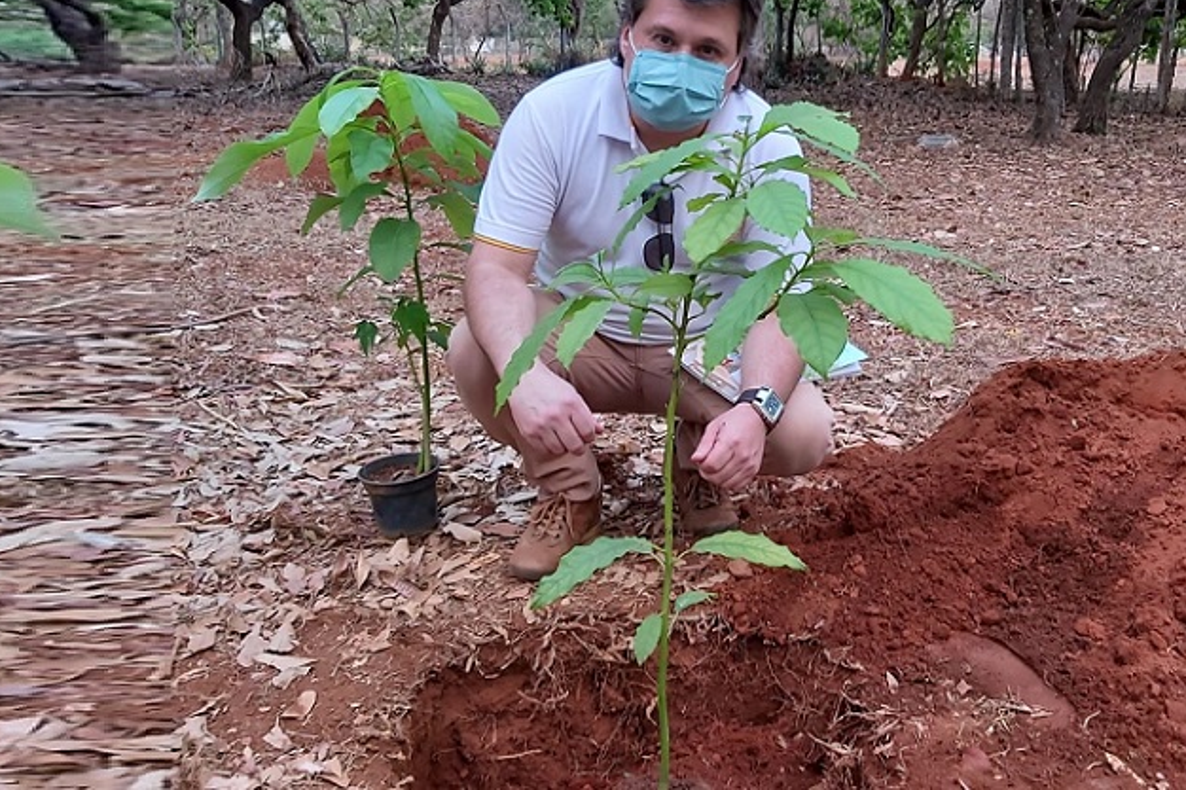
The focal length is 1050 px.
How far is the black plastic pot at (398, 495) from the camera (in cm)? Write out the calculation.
Endpoints: (398, 453), (398, 537)
Actual span ≈ 19.0 cm
Span in pixels = 537 − 453 = 84 px
Depth = focal length × actual span ÷ span in pixels = 1050 × 19.0 ÷ 84 = 237.5 cm
